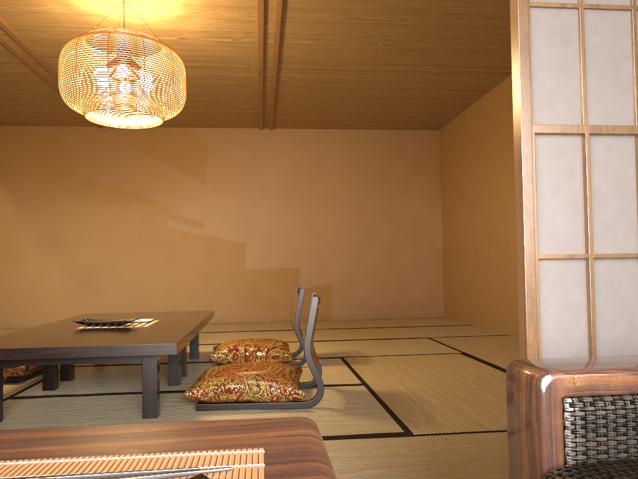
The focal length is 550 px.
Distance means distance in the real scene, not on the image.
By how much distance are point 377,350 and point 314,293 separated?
1597mm

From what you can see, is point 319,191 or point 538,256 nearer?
point 538,256

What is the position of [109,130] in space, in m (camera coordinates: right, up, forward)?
(-2.63, 1.52, 6.95)

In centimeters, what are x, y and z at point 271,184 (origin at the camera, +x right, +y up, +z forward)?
(-61, 85, 714)

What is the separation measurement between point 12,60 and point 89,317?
2.42 meters

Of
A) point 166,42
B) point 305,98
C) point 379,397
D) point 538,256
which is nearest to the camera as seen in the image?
point 538,256

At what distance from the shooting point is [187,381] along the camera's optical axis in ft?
11.2

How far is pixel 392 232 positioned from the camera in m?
7.29

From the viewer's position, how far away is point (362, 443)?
84.9 inches

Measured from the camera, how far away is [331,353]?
14.4 feet

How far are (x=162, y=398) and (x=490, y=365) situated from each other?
2.18 m

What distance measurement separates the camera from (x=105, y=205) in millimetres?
6918

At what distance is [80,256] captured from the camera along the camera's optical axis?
687 centimetres

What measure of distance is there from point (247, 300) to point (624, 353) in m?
5.34

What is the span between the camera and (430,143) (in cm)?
738

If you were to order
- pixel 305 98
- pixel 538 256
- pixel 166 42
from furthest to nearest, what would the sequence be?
pixel 305 98 > pixel 166 42 > pixel 538 256

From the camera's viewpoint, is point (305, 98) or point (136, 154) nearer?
point (305, 98)

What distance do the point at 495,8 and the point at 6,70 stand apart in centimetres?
419

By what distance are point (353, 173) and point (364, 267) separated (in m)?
1.24

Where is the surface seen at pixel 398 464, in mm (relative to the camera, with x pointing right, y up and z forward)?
(275, -742, 1915)

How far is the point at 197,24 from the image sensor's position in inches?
161

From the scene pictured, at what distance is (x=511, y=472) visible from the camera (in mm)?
913
